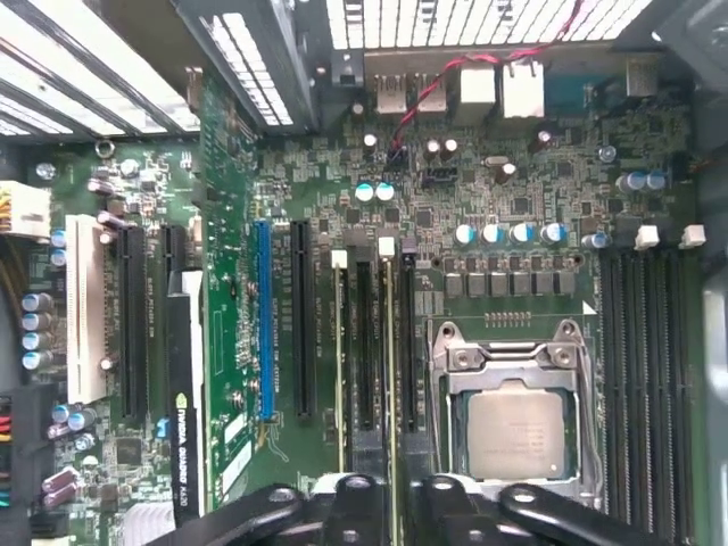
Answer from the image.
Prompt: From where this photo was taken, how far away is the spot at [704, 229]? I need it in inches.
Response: 8.2 inches

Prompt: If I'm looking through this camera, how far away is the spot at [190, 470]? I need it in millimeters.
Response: 145 millimeters

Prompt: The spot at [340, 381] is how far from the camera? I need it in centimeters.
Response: 19.7 centimeters

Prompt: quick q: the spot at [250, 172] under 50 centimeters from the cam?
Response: yes

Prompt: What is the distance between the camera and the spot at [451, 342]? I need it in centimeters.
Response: 21.0 centimeters

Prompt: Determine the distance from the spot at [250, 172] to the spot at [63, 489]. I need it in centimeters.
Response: 17.3 centimeters

